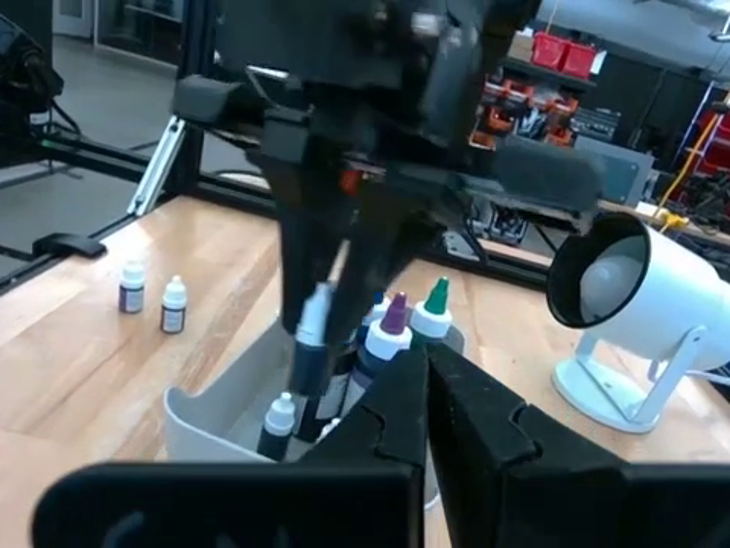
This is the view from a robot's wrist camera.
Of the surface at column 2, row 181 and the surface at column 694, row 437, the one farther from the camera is the surface at column 2, row 181.
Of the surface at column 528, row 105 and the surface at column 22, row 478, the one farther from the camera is the surface at column 528, row 105.
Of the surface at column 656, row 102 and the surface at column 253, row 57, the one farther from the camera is the surface at column 656, row 102.
